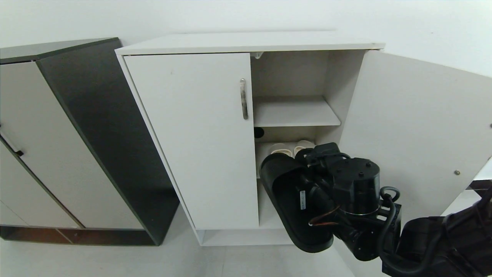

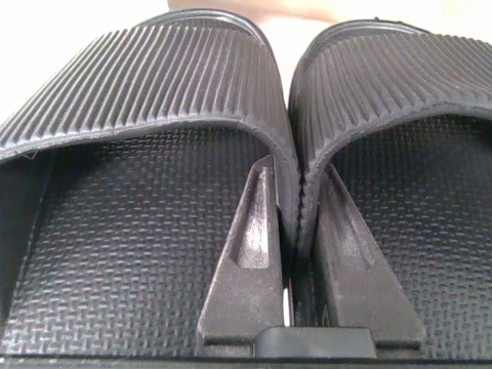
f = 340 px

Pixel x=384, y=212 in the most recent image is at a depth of 5 in.
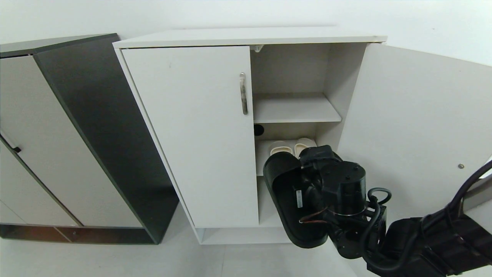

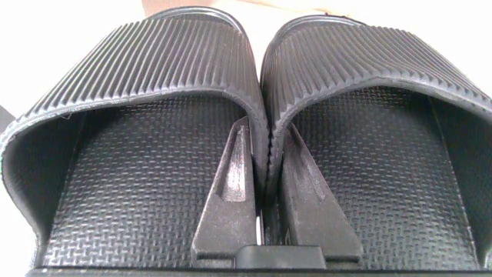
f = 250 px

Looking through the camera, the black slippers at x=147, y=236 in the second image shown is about 5 in away.
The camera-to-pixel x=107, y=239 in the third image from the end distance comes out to 5 in.
